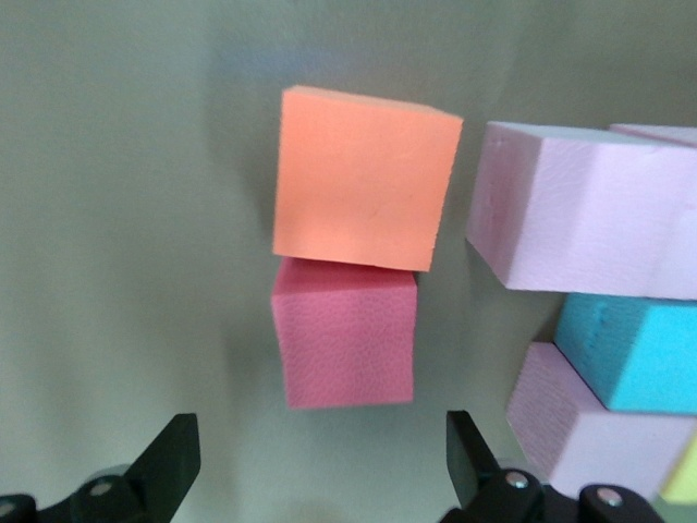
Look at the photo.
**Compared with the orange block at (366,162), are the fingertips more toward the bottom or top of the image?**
bottom

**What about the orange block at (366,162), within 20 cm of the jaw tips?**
yes

